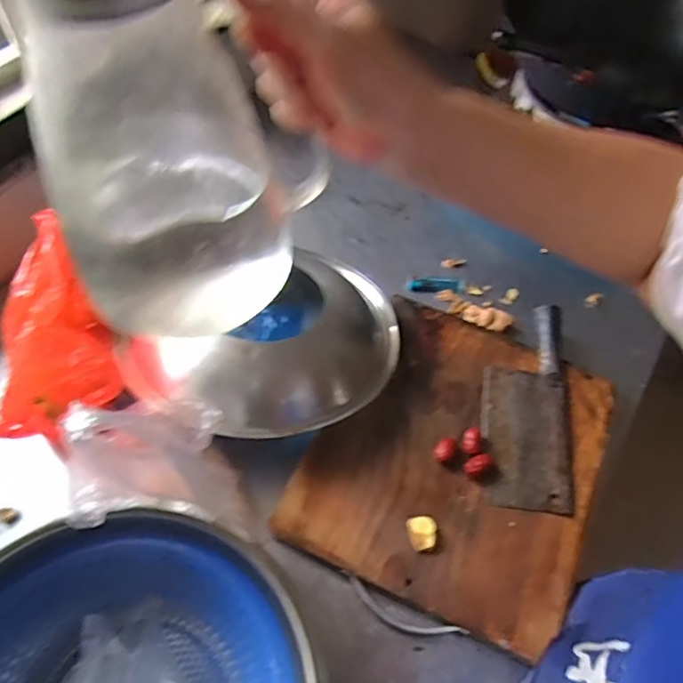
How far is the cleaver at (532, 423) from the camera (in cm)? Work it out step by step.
Edge pixels: (543, 304), (559, 515)
True span ≈ 25.7 cm
Span in pixels = √((559 − 543)² + (515 − 304)²) = 212 px
Focal length ≈ 540 px
Distance = focal length × true span / span in pixels = 540 × 25.7 / 212 = 65.5 cm
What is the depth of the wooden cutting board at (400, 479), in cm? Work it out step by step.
Edge pixels: (304, 453), (574, 584)
True span ≈ 35.4 cm
Span in pixels = √((574 − 304)² + (584 − 453)²) = 300 px
Distance = focal length × true span / span in pixels = 540 × 35.4 / 300 = 63.7 cm
